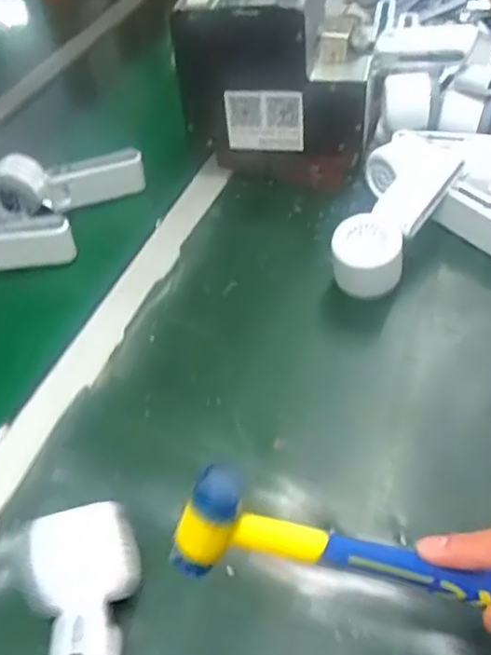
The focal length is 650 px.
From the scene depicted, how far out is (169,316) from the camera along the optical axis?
0.569 meters

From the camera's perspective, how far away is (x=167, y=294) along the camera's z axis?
583 mm

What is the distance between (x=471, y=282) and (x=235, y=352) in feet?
0.737

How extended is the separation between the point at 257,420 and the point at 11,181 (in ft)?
1.198

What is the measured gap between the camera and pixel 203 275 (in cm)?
60.5

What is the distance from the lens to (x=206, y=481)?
29.3 centimetres

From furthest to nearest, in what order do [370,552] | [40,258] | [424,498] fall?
[40,258], [424,498], [370,552]

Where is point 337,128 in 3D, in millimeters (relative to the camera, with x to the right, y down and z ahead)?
(88, -191, 639)

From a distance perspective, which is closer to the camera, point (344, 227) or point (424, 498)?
point (424, 498)

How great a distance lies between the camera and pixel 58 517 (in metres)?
0.395

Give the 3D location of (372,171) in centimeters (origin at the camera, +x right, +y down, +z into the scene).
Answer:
(12.3, -15.2, 65.1)

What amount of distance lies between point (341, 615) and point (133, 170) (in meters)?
0.484

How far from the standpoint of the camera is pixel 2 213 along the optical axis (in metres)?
0.676

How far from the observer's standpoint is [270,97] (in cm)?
62.5

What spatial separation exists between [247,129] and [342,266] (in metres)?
0.197

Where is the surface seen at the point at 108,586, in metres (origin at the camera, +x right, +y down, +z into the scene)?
(-0.079, 0.150, 0.373)

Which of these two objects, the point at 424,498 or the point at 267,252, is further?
the point at 267,252

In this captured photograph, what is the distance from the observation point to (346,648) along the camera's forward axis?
38.0cm

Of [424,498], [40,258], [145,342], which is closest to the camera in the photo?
[424,498]

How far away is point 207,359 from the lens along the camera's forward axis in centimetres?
53.8

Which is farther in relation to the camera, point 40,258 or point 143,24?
point 143,24

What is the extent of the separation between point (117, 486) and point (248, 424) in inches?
4.29

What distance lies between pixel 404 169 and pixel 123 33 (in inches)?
31.22
